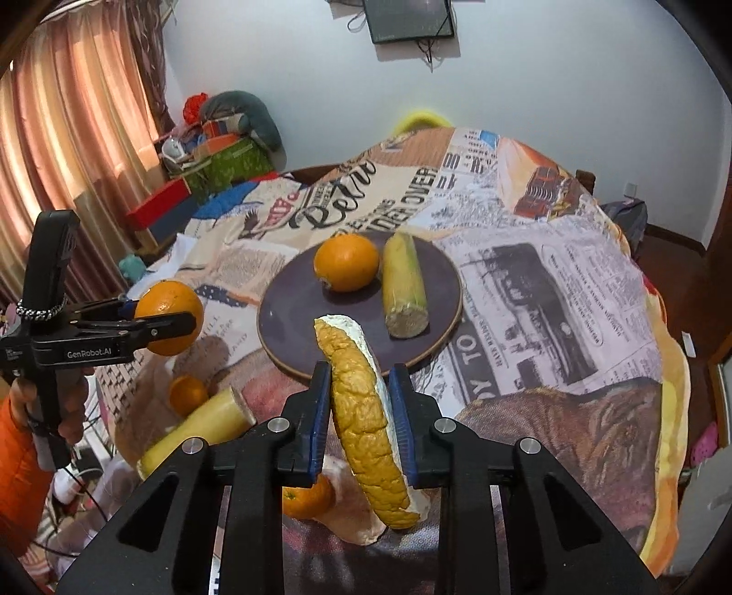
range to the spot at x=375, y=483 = 8.3 centimeters
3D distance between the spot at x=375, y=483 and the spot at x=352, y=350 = 5.4 centimeters
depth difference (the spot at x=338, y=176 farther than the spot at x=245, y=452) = 60.1 centimeters
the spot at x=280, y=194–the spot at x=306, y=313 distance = 84.0 centimeters
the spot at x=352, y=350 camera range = 11.5 centimeters
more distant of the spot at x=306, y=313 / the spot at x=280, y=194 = the spot at x=280, y=194
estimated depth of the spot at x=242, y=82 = 125.3 centimeters
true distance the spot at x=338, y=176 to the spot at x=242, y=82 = 138.6 centimeters
